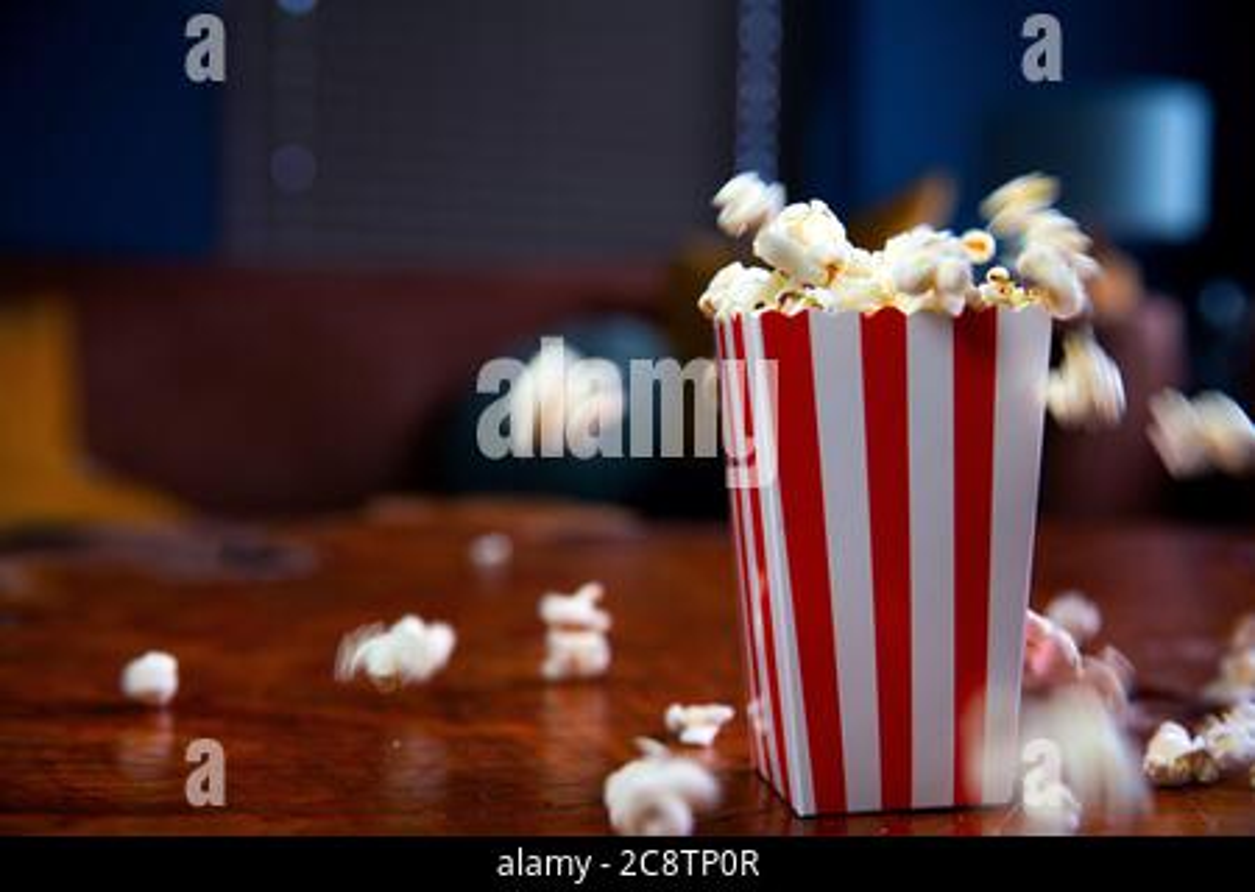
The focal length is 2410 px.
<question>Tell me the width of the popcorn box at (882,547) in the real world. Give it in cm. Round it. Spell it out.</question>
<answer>Eight centimetres.</answer>
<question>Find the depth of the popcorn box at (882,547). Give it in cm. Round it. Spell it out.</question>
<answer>Sixty-eight centimetres.</answer>
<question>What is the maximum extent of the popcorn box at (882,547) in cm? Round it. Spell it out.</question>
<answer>Fourteen centimetres.</answer>
